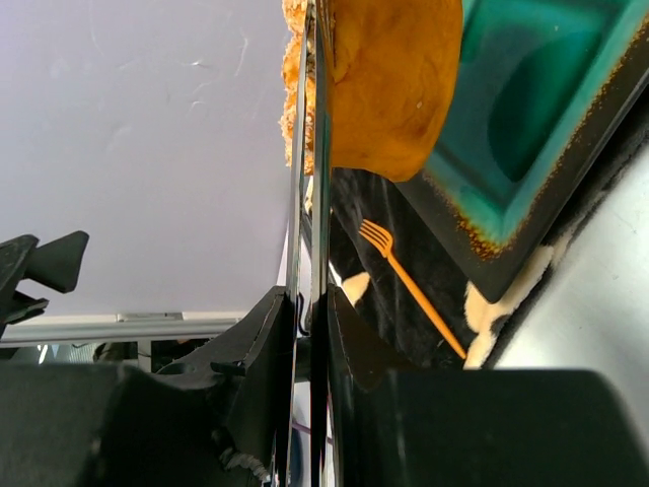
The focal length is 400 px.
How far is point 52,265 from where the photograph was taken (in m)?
0.453

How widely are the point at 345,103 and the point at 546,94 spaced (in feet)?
0.418

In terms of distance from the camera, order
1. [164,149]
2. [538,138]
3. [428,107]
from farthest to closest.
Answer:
[164,149] → [538,138] → [428,107]

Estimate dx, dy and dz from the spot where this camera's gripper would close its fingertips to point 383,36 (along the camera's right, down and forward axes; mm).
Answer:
(34, -116, 33)

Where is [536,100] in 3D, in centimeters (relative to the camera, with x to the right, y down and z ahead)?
(12.7, -8.9, 23.5)

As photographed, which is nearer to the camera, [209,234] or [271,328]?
[271,328]

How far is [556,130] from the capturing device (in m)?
0.219

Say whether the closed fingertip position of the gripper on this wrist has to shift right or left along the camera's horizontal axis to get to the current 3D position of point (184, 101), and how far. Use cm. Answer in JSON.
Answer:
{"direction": "left", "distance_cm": 21.0}

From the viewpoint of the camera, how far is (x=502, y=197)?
0.257 metres

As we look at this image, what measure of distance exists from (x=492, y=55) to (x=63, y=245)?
47.4 centimetres

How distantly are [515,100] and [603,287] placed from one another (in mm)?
125

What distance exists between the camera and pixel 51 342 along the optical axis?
2.519 ft

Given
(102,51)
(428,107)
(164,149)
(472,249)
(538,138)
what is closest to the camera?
(428,107)

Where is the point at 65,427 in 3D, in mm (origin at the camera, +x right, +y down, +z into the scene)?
(-20, 14, 30)

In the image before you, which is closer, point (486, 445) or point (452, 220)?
point (486, 445)

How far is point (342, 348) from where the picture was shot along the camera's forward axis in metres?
0.086

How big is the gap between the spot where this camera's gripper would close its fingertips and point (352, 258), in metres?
0.311

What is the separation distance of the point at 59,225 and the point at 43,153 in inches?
5.37

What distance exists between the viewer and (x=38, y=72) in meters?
0.538

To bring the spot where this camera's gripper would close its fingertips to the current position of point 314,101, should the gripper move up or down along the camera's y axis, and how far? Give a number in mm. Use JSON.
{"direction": "up", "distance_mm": 71}

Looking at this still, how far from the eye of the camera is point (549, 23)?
0.228 meters

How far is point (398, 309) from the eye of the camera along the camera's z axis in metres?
0.368

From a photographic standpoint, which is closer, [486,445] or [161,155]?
[486,445]

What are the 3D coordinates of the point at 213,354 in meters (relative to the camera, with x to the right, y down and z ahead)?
(-0.023, 0.022, 0.082)

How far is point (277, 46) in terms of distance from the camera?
0.588m

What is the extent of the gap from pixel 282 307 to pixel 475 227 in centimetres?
19.6
